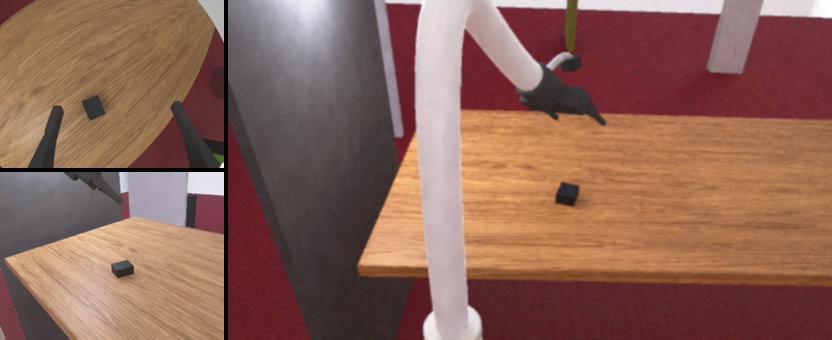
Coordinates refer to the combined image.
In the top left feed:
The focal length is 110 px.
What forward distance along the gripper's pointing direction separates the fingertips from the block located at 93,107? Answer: 106 mm
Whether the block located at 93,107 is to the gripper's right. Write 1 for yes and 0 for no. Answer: 0
